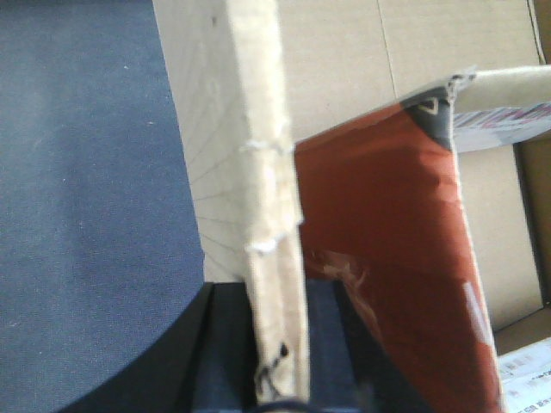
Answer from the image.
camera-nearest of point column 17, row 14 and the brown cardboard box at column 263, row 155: brown cardboard box at column 263, row 155
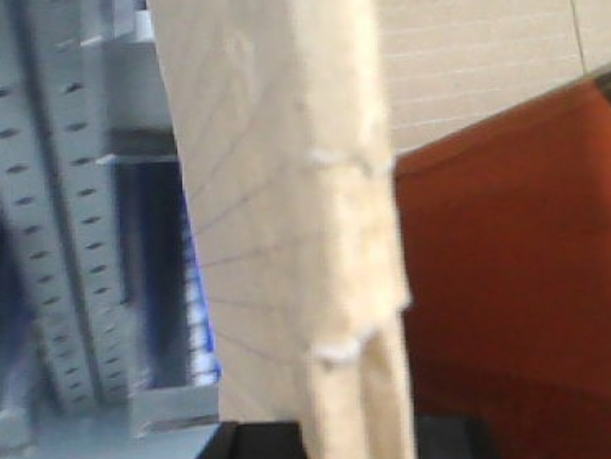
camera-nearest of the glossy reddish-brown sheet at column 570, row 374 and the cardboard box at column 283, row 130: cardboard box
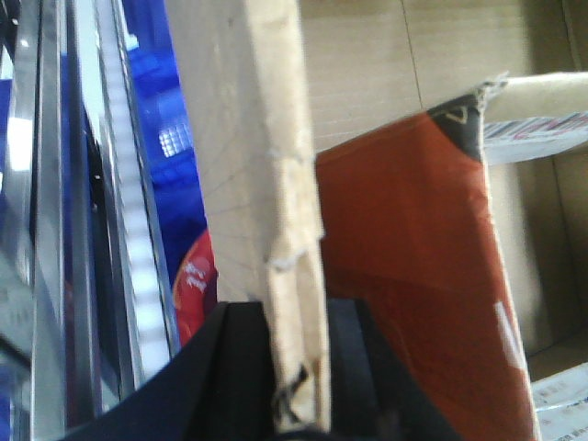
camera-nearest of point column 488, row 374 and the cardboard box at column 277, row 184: cardboard box at column 277, row 184
